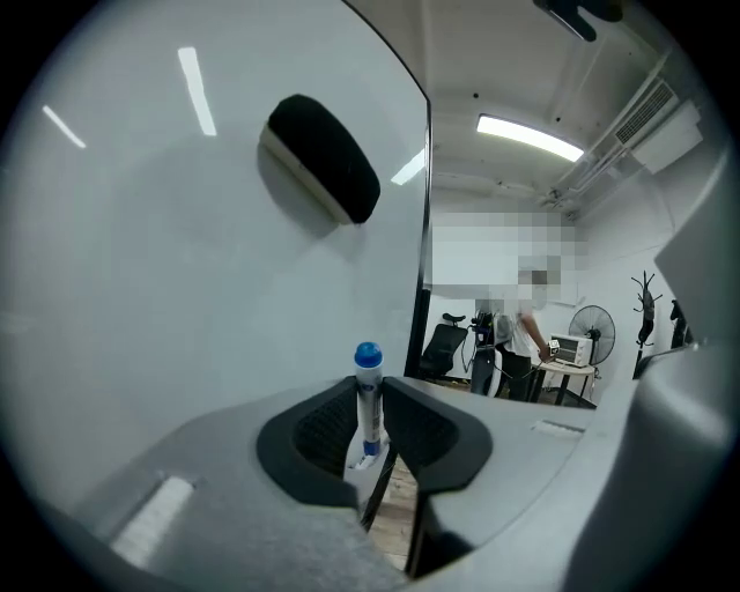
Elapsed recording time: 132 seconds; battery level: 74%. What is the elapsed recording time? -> The elapsed recording time is 132 seconds.
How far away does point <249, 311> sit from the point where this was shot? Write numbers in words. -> one hundred eighteen millimetres
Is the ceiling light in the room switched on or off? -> The ceiling light is switched on.
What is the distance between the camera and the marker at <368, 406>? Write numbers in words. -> one hundred eight millimetres
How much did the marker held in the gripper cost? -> Can't tell from the photo.
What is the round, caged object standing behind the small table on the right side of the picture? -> It is an electric fan.
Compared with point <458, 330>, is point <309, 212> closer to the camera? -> yes
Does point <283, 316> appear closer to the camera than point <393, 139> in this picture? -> yes
